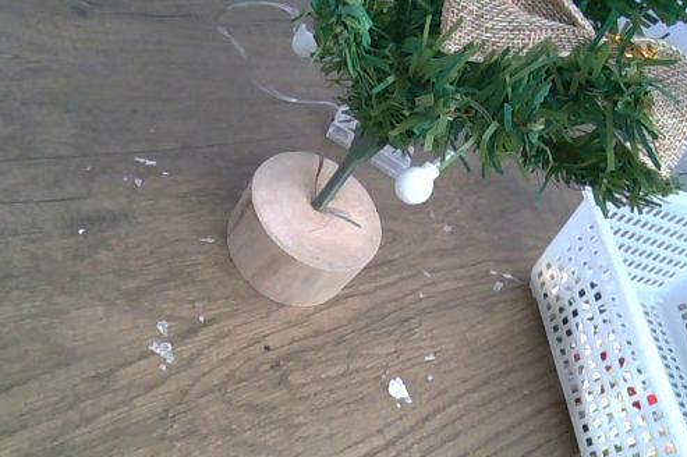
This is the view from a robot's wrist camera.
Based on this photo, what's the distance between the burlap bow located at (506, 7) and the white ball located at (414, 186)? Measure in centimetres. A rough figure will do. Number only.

8

